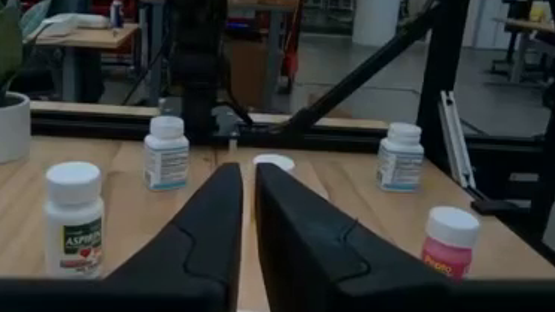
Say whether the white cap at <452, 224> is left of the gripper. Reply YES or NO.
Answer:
NO
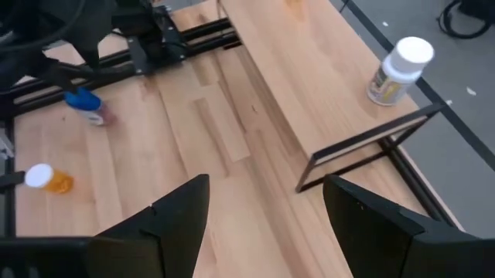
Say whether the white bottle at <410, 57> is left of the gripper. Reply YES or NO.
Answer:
NO
